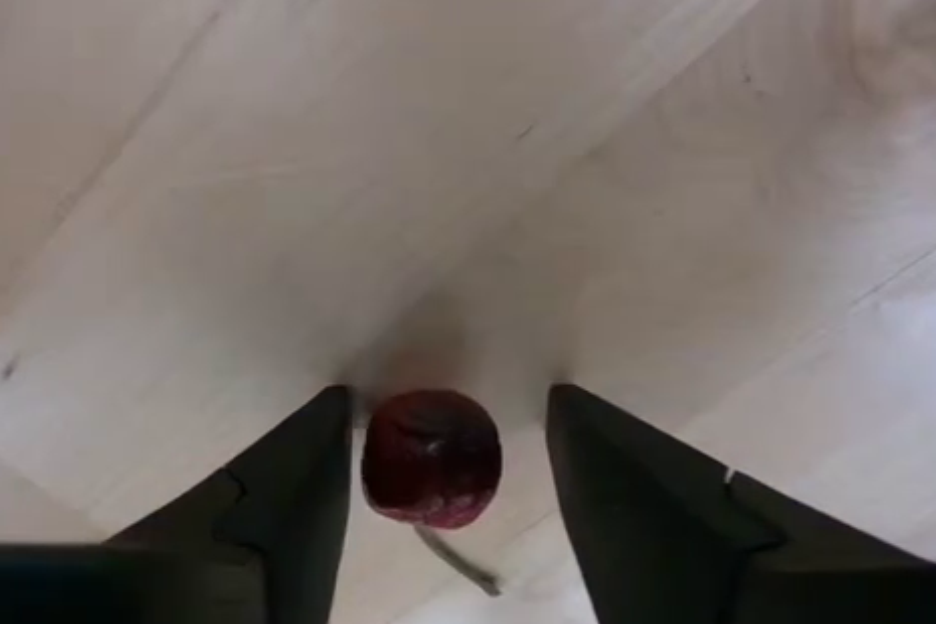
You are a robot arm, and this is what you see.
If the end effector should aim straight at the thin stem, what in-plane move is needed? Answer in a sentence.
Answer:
Shift 0.3 inches right and 1.4 inches down.
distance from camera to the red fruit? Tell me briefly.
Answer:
Maybe 3.8 inches.
